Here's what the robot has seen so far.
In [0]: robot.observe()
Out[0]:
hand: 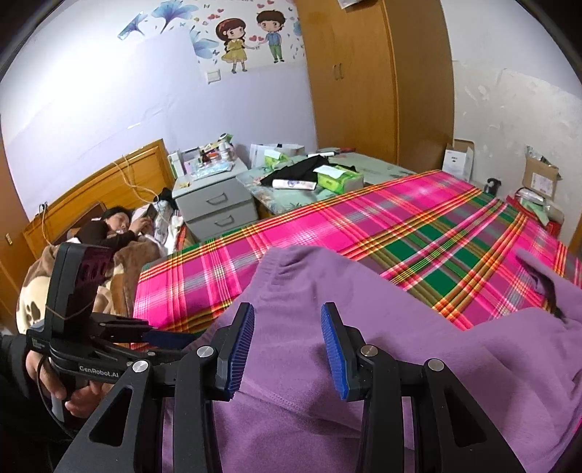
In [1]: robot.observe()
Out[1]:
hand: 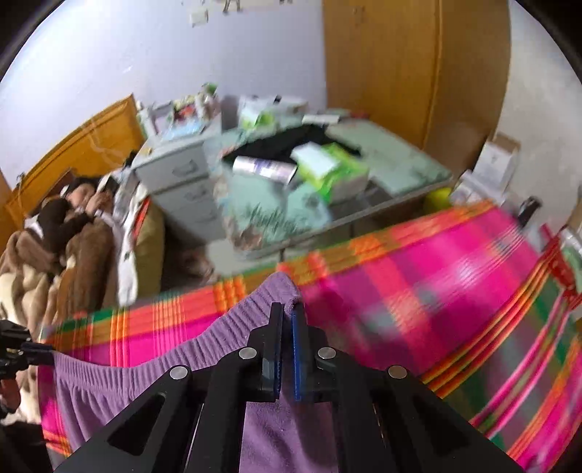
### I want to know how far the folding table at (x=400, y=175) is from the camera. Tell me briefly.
Somewhere near 48 centimeters.

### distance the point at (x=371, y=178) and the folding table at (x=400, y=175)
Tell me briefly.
It's about 8 centimeters.

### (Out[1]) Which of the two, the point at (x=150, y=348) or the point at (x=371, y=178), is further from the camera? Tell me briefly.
My answer is the point at (x=371, y=178).

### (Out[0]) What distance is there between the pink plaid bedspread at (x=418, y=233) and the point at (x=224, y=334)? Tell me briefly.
I get 32 centimeters.

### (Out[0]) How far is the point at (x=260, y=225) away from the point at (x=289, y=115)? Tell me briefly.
I'd say 136 centimeters.

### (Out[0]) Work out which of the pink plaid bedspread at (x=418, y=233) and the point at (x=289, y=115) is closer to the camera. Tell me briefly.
The pink plaid bedspread at (x=418, y=233), it seems.

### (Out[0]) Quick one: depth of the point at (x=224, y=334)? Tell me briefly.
It's roughly 9 centimeters from the lens.

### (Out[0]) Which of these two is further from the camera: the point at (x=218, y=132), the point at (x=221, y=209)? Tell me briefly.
The point at (x=218, y=132).

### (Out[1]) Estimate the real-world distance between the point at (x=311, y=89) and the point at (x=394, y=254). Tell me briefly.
Approximately 131 centimeters.

